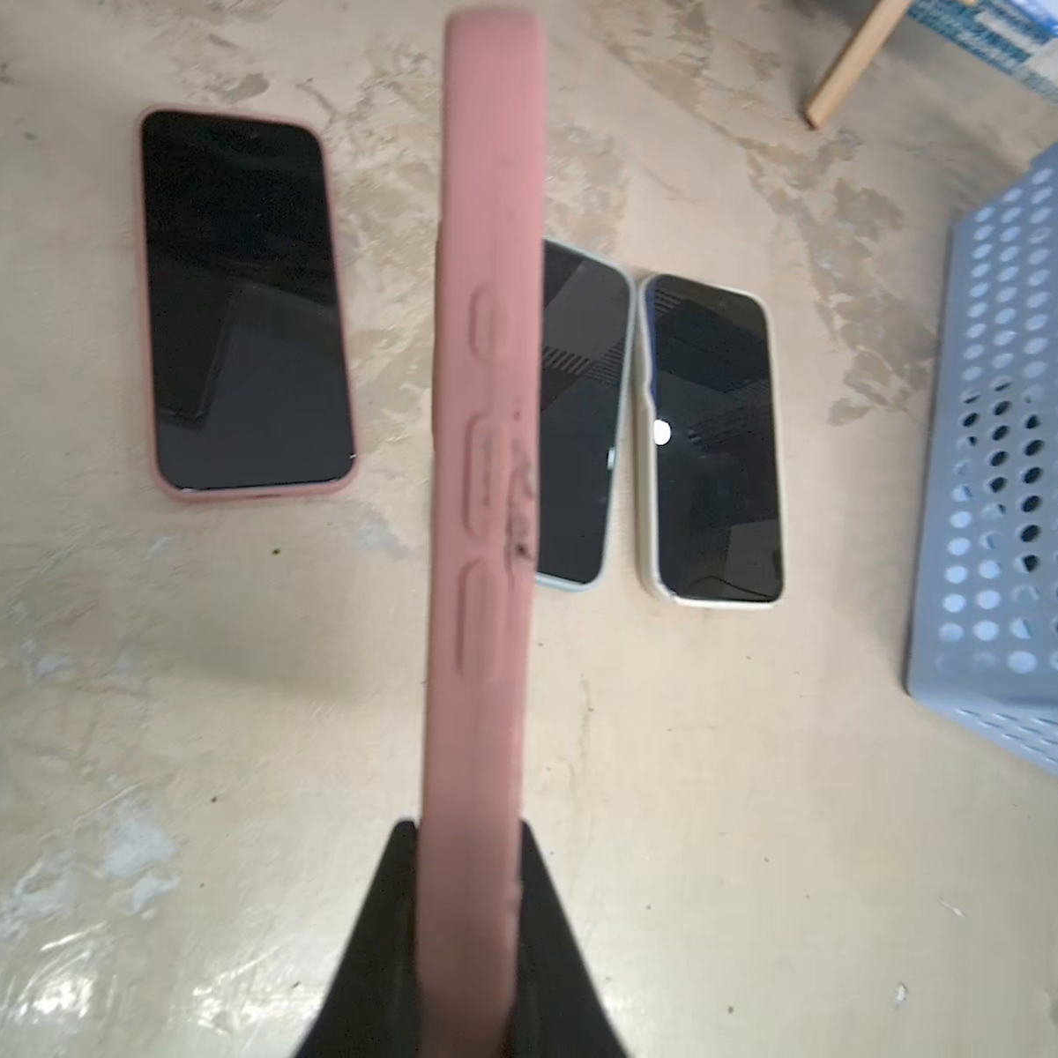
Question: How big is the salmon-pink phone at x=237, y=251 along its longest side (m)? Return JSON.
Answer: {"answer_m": 0.148}

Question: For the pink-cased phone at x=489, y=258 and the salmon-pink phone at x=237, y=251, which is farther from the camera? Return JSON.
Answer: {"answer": "salmon-pink phone"}

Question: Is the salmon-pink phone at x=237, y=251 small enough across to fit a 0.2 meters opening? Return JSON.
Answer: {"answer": true}

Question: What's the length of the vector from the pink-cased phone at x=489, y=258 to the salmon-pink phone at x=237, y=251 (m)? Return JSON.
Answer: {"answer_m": 0.195}

